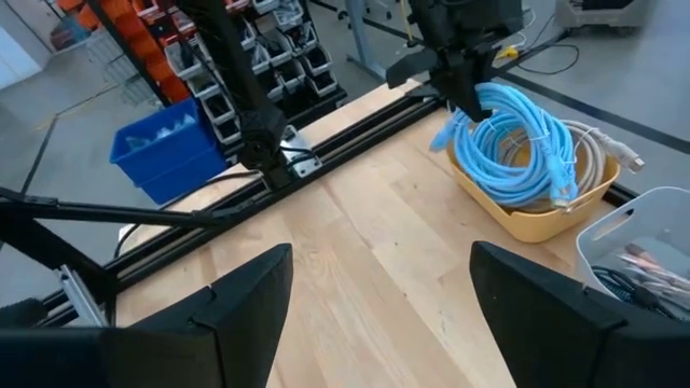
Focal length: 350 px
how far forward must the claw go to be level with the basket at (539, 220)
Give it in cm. The basket at (539, 220) is 28.1 centimetres ahead.
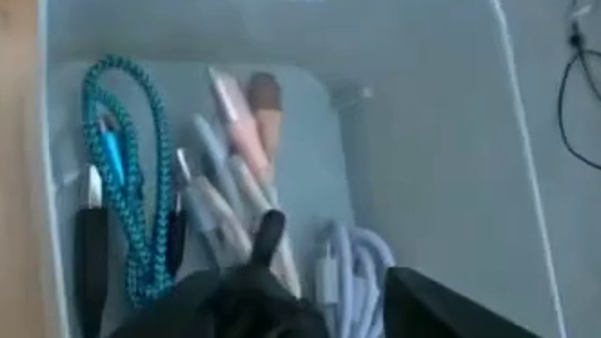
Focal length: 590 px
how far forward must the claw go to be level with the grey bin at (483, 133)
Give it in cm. The grey bin at (483, 133) is 8.5 centimetres ahead.
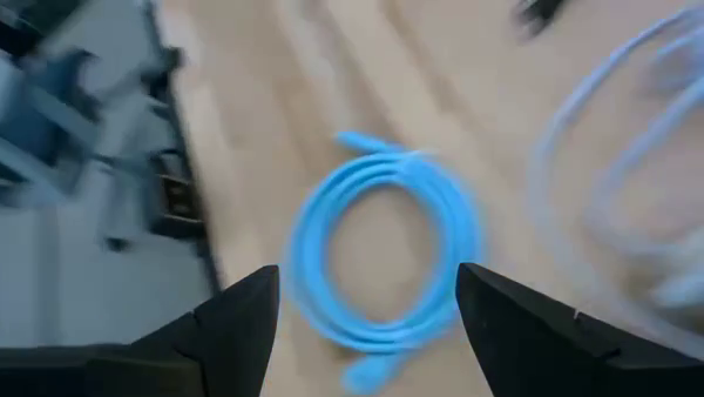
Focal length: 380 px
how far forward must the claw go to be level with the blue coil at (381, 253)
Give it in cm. The blue coil at (381, 253) is 14.6 centimetres ahead.
